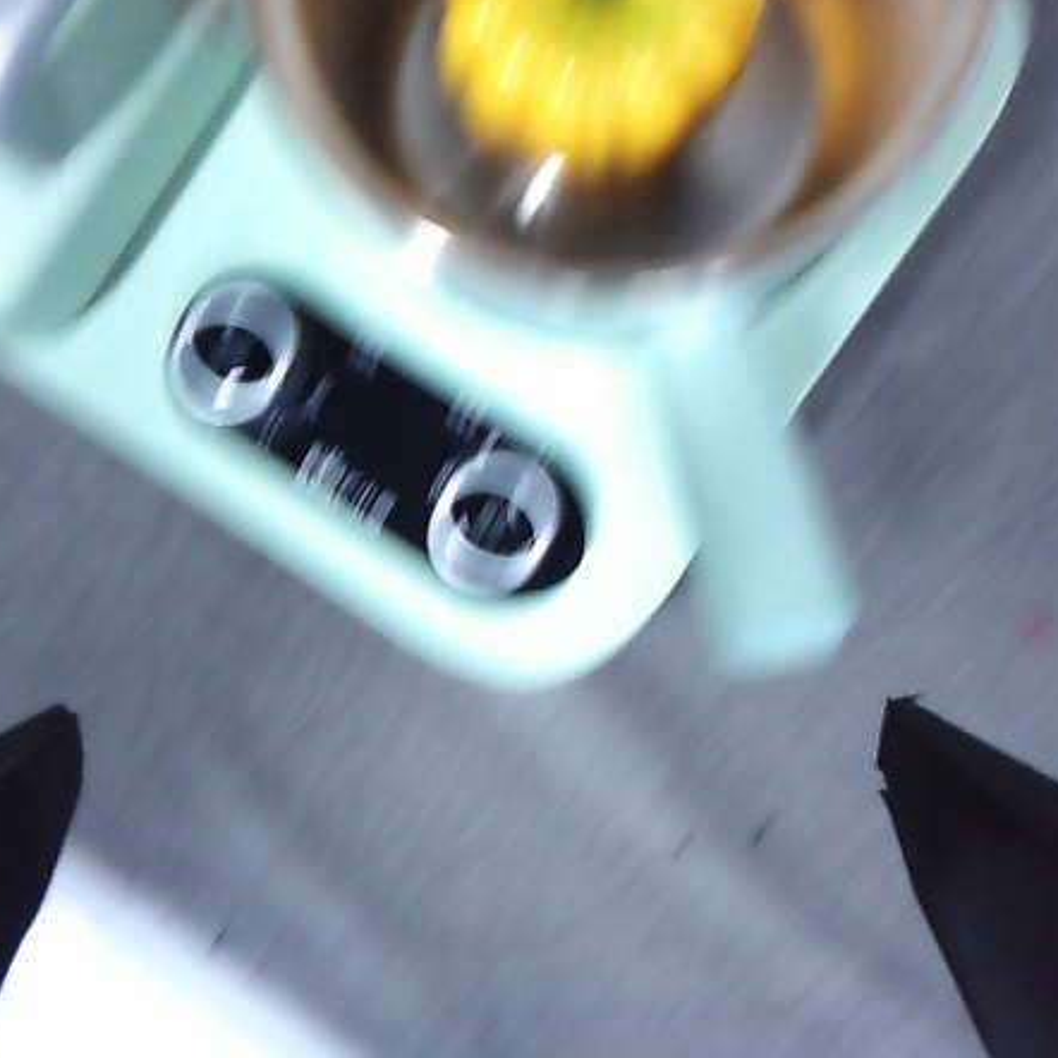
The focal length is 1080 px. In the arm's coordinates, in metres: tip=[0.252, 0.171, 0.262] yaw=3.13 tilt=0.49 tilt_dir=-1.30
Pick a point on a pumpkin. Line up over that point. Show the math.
Pumpkin: pixel (602, 22)
Where the gripper would land: (570, 649)
Gap right in the picture ≈ 0.009 m
Gap up in the picture ≈ 0.150 m
Picture right, in the arm's axes = (cos(yaw), sin(yaw)) = (cos(3.13), sin(3.13)) = (-1.000, 0.012)
Picture up, in the arm's axes = (-sin(yaw), cos(yaw)) = (-0.012, -1.000)
Move = gap right × picture right + gap up × picture up = 0.009 × (-1.000, 0.012) + 0.150 × (-0.012, -1.000) = (-0.011, -0.150) m
Goal = tip + move = (0.252, 0.171) + (-0.011, -0.150) = (0.241, 0.021) m
Length of the move = √((-0.011)² + (-0.150)²) = 0.150 m
Lined up already (within 0.02 m)? 0.150 ≥ 0.02, so no
